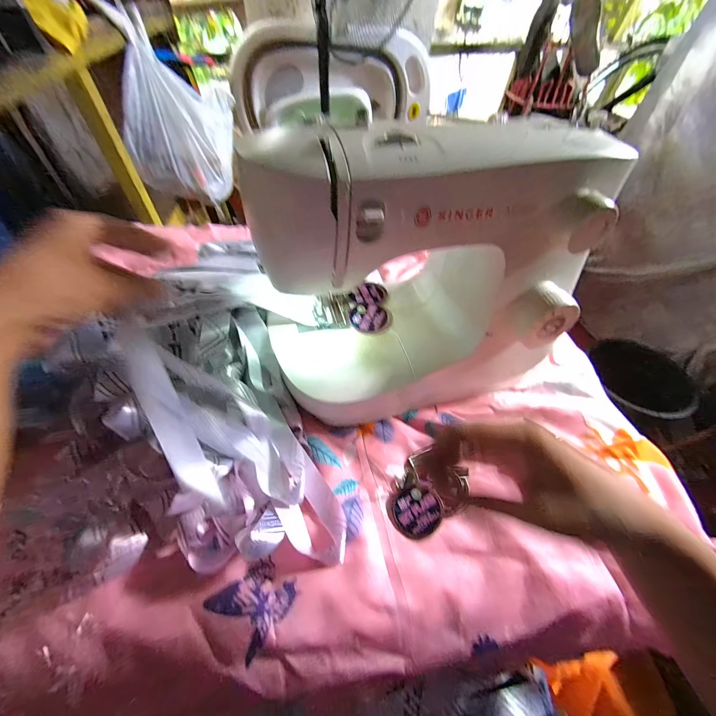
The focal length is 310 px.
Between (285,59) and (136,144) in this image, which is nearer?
(136,144)

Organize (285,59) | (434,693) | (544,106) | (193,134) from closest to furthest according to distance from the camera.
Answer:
1. (434,693)
2. (193,134)
3. (285,59)
4. (544,106)

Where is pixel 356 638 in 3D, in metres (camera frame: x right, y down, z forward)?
(-0.002, 0.234, 0.262)

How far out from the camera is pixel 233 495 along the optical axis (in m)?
0.294

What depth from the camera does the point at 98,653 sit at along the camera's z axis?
0.785ft

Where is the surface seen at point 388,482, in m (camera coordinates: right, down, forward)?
(0.033, 0.135, 0.340)

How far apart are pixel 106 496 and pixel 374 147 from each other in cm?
37.2

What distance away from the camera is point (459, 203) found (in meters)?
0.249

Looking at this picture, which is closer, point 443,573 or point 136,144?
point 443,573

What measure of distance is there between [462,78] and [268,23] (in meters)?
1.146

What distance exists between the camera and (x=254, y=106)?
1.343m

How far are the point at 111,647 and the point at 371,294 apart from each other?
411 mm

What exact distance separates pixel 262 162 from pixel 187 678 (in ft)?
1.432

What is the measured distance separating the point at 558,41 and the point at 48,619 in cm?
210.1

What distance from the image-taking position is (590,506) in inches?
6.83

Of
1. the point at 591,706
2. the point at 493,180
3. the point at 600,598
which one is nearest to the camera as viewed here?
the point at 493,180

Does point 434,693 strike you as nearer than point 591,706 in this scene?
Yes

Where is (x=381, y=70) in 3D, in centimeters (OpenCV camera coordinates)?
(9.9, -121.2, 132.3)

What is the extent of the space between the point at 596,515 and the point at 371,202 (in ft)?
0.789

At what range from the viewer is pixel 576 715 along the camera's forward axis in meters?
0.614

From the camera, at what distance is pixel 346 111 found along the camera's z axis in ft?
4.643

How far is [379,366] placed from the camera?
0.342 meters

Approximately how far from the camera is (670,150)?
1021mm
